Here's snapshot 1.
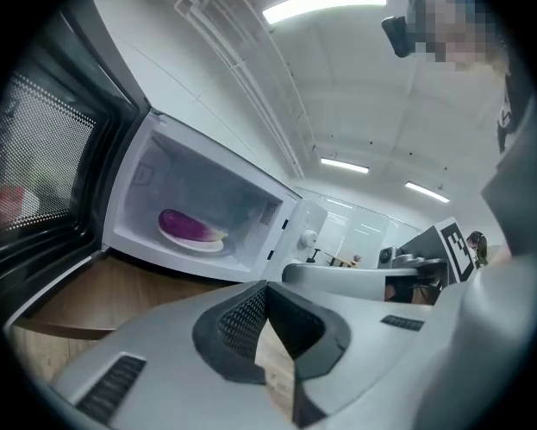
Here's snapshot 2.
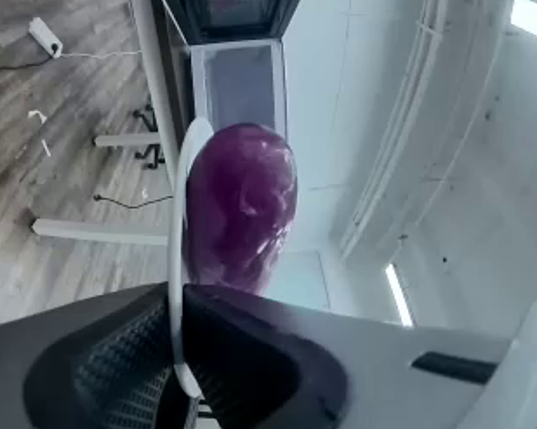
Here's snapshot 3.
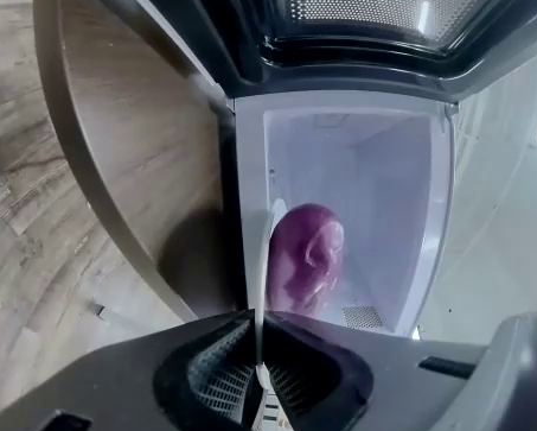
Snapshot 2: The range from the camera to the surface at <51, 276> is 3.2 feet.
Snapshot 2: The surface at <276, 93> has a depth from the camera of 2.0 feet.
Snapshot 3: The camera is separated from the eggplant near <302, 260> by 0.4 feet.
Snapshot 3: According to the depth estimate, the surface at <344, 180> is 1.3 feet from the camera.
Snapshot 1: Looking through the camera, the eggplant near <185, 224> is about 0.7 feet away.
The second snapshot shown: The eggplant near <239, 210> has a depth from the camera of 0.4 feet.
